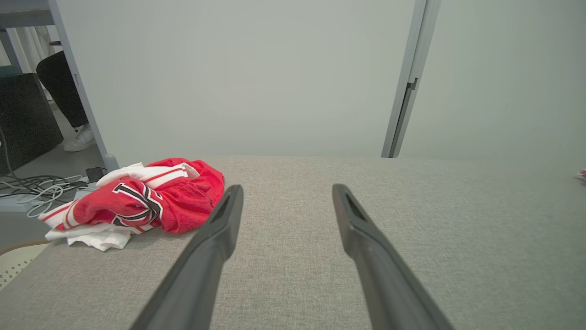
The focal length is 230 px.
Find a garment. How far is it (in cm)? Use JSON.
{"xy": [53, 72], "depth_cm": 107.9}
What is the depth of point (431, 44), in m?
0.633
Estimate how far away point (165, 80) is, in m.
0.666
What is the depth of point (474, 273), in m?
0.219
